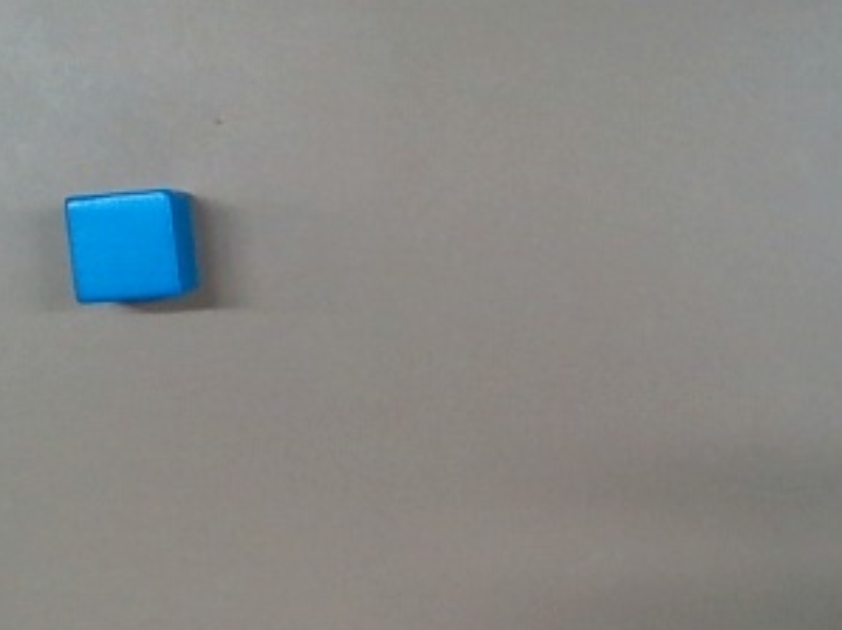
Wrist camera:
Input: depth of the blue block
(in cm)
Output: 50.7 centimeters
Input: What's the grasp width for the blue block, in cm?
Output: 5.9 centimeters
